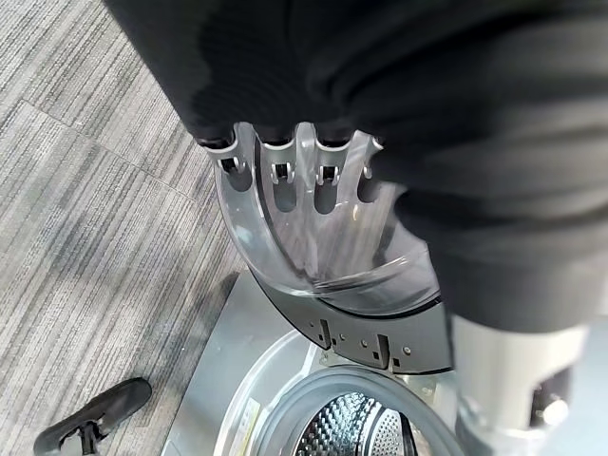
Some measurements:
Note to self: check how much farther the surface at column 261, row 337 is from the camera than the surface at column 467, row 319.
1. 0.27m 2. 0.44m
2
In this picture, how far from the camera is the surface at column 92, row 253?
1. 0.50m 2. 0.36m 3. 0.25m
1
What's the camera's distance to the surface at column 206, row 391?
1. 0.54m 2. 0.88m
1
Could you estimate how far the surface at column 14, row 83 is from the camera?
1. 1.39m 2. 0.24m 3. 0.43m 4. 0.77m
3
The surface at column 14, row 83 from the surface at column 206, row 391, distance?
1. 0.93m 2. 1.49m 3. 0.58m
3
Does the surface at column 88, row 421 lie farther from the camera than the surface at column 522, row 431?
1. Yes 2. No
1
